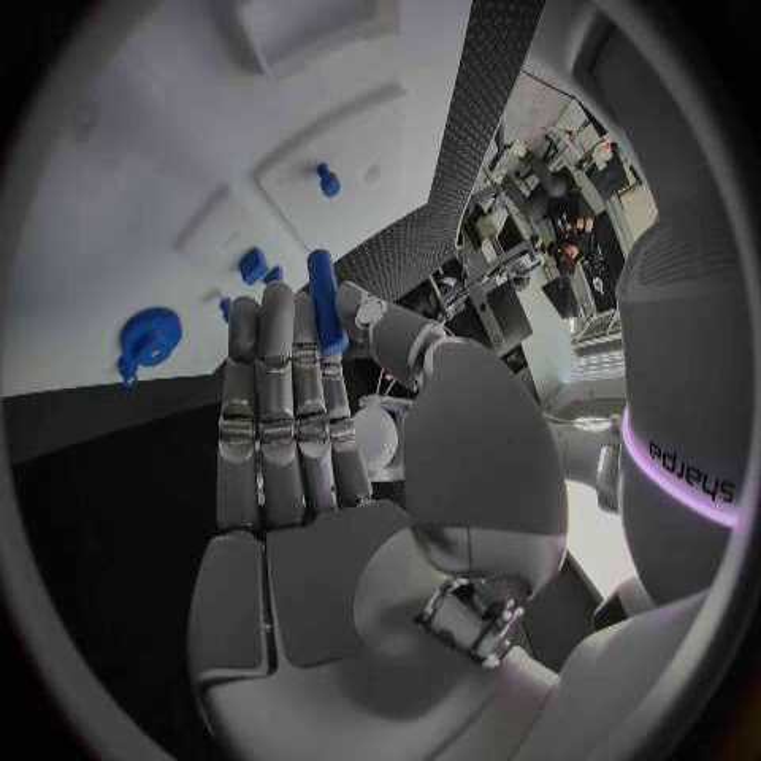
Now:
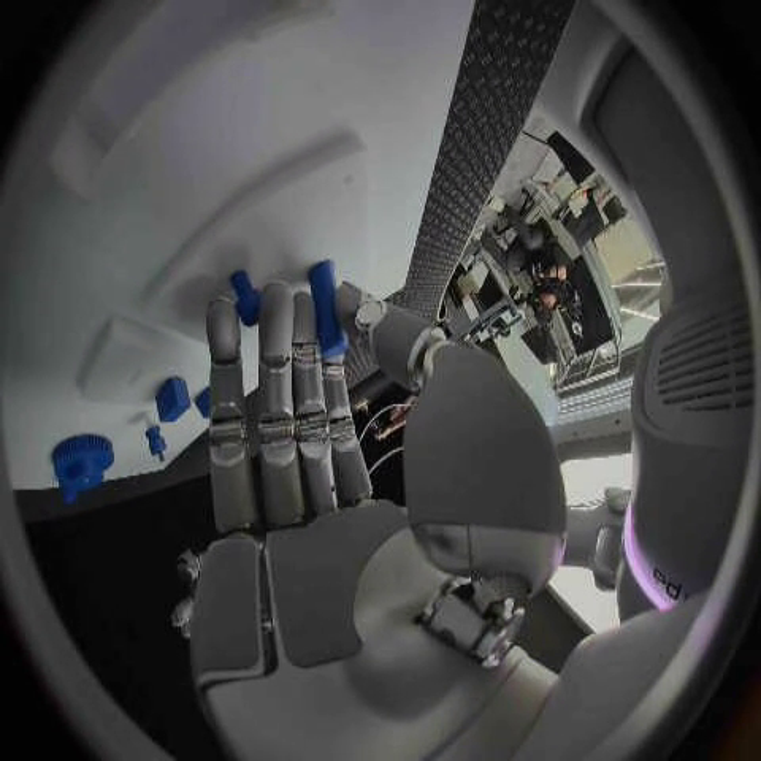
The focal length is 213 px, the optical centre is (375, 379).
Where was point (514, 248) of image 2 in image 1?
[536, 195]
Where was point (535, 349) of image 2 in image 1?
[555, 301]
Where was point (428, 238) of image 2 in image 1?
[447, 161]
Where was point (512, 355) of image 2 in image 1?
[532, 307]
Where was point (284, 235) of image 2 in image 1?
[353, 143]
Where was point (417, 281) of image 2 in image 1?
[438, 201]
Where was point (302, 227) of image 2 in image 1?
[363, 139]
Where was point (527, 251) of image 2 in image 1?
[549, 199]
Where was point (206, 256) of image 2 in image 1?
[305, 148]
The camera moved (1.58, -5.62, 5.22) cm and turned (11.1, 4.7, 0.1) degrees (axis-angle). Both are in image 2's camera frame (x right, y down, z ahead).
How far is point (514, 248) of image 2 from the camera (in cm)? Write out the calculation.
In image 1: (536, 195)
Lens distortion: too large to triangulate
Depth by eye ≈ 180.4 cm
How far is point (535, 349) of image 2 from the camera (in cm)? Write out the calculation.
In image 1: (555, 301)
Lens distortion: too large to triangulate
Depth by eye ≈ 241.5 cm
